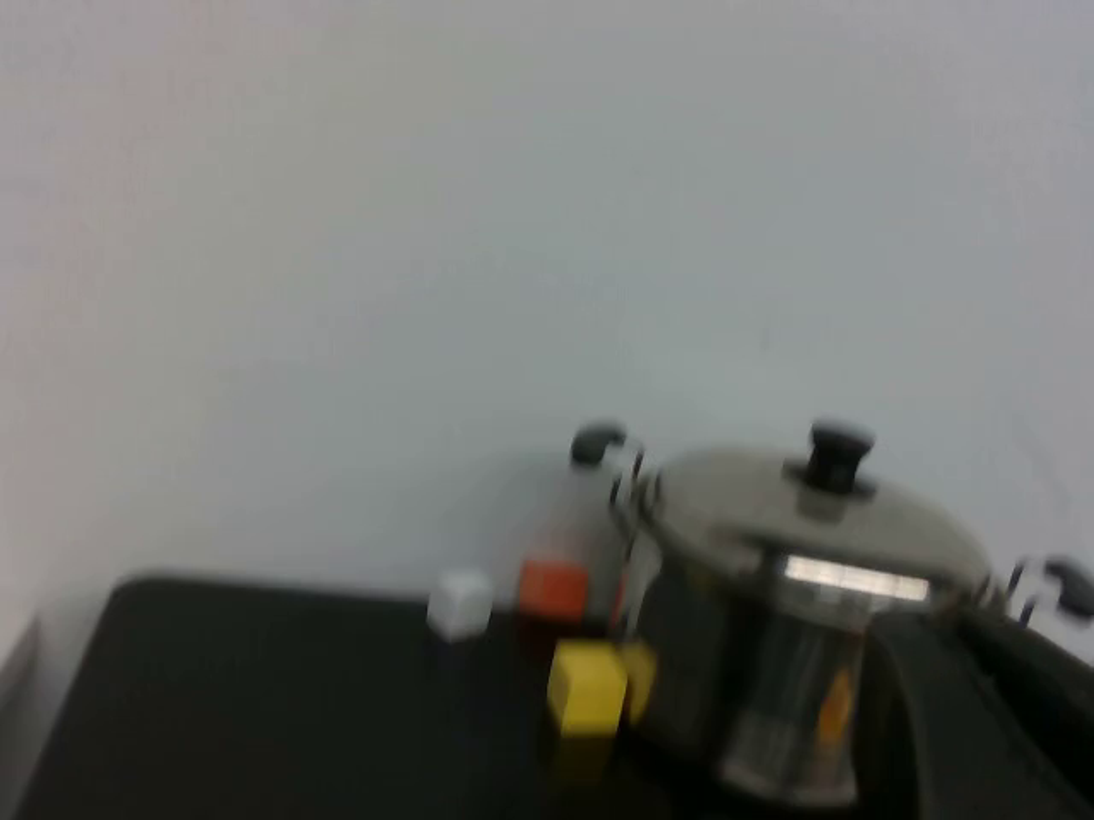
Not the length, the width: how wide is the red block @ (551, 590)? Close to 5.0 cm.
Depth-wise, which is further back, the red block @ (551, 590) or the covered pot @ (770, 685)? Probably the red block.
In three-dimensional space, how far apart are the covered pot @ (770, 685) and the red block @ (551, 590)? Around 22.6 cm, point to point.
